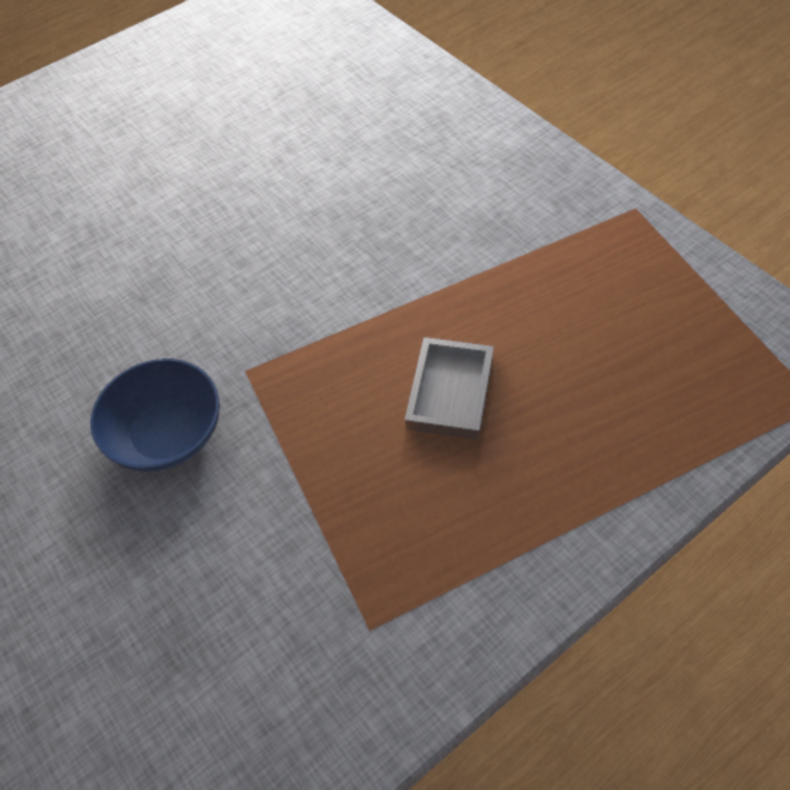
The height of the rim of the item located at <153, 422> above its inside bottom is 2.8 cm.
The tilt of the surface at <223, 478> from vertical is 90°.
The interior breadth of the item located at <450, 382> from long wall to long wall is 4.7 cm.
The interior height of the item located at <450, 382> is 1.0 cm.
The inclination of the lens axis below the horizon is 56°.
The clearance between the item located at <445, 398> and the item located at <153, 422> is 14.4 cm.
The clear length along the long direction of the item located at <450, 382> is 7.0 cm.
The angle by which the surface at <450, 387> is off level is 0°.
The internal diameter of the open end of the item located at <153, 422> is 9.5 cm.
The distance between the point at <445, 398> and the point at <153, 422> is 23.6 cm.
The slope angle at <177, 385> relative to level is 41°.
